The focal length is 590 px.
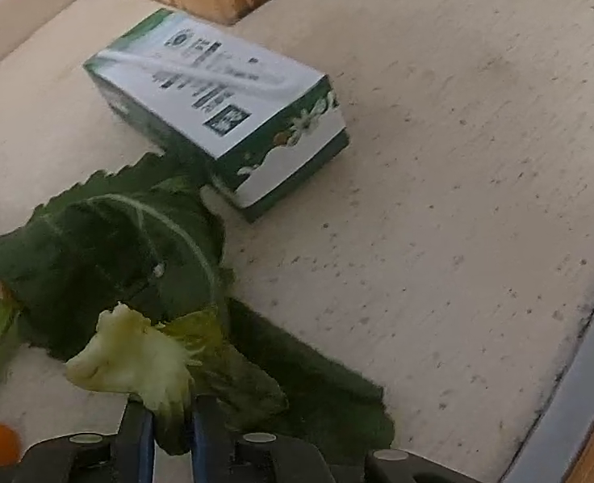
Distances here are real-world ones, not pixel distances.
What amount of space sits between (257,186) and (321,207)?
2.9 cm

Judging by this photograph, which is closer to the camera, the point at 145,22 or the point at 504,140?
the point at 504,140

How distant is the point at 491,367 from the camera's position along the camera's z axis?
180 mm

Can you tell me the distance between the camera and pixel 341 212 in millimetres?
234

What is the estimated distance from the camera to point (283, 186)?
233 mm

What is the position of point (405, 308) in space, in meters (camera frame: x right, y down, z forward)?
(0.037, 0.022, 0.201)

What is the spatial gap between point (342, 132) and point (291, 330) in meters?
0.08

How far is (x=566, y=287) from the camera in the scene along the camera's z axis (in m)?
0.19

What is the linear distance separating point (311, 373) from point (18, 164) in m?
0.23

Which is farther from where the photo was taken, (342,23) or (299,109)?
(342,23)

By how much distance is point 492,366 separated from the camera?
0.590 ft

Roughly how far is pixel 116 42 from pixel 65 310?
0.15 meters

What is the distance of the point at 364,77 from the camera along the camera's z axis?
0.28 m

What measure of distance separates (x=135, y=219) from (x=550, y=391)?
14.8 centimetres

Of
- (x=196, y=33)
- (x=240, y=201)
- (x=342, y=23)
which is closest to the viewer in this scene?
(x=240, y=201)

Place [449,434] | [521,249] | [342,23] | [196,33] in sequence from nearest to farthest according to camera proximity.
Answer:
[449,434]
[521,249]
[196,33]
[342,23]

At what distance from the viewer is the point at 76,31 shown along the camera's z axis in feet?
1.34

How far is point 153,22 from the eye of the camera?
0.951 feet

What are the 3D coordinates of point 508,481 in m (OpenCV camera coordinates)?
(0.061, 0.065, 0.152)

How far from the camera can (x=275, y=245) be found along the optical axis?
9.14 inches

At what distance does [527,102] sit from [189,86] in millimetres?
146

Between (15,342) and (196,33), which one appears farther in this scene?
(196,33)

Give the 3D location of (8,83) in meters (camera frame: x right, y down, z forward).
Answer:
(-0.202, -0.117, 0.388)
